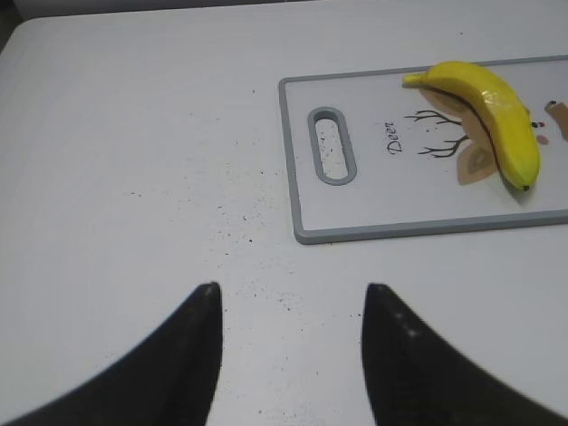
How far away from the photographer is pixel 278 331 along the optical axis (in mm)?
341

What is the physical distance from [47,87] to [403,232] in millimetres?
437

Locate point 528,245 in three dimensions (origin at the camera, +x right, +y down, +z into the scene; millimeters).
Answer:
(205, 27, 377)

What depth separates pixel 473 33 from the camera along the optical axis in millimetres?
552

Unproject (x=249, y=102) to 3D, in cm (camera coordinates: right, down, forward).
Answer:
(-3.9, -12.3, 49.4)

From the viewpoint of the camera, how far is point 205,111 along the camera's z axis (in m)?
0.489

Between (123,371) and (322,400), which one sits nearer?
(123,371)

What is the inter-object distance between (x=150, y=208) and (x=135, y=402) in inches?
14.01

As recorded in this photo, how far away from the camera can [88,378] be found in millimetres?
75

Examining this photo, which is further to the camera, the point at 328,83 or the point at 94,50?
the point at 94,50

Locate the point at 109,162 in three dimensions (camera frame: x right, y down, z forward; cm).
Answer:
(-17.6, -5.1, 44.9)

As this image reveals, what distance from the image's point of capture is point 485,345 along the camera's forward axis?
0.329 metres

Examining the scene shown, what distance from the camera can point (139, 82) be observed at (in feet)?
1.714

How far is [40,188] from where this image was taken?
0.432 meters

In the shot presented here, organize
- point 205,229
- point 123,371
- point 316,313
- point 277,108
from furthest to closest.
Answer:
point 277,108 → point 205,229 → point 316,313 → point 123,371

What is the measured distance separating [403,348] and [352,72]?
0.464 meters

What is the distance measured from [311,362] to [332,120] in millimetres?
253

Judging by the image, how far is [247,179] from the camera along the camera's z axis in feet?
1.408

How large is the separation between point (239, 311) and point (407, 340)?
0.265 m

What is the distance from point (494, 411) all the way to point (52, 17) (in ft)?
2.338

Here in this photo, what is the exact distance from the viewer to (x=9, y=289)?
369 mm

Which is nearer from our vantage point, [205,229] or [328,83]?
[205,229]

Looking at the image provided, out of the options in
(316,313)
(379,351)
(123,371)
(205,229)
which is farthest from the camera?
(205,229)
